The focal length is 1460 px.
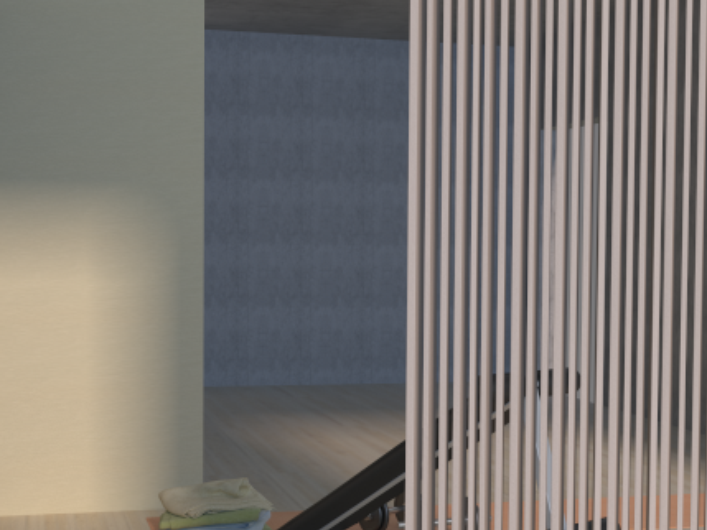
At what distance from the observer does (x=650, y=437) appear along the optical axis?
290 cm

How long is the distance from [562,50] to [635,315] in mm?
7050

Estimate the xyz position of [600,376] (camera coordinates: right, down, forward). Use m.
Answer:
(0.49, 0.22, 2.86)

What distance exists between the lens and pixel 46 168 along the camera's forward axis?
610 cm

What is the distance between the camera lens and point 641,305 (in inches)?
113

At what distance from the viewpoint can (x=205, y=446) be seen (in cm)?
812

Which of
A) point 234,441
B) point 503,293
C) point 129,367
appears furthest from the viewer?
point 234,441

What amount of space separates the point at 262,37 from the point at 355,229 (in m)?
1.67

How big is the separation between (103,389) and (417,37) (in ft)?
12.1

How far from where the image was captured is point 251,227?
11.6 metres

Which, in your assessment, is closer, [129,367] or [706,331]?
[129,367]

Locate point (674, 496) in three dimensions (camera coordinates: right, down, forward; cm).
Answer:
(145, 105, 648)

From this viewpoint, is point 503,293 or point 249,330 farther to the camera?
point 249,330

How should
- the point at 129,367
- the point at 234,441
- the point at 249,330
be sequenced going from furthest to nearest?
1. the point at 249,330
2. the point at 234,441
3. the point at 129,367

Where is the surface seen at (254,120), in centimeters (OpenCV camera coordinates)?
(-76, -112, 1158)

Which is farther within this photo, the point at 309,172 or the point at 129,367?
the point at 309,172

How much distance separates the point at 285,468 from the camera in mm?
7344

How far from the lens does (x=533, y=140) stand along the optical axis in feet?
9.27

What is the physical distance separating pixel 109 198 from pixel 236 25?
17.4 feet

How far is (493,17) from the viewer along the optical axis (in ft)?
9.28

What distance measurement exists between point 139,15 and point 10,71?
56cm

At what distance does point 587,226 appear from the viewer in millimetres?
2853

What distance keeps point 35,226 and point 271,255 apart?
5.57 m
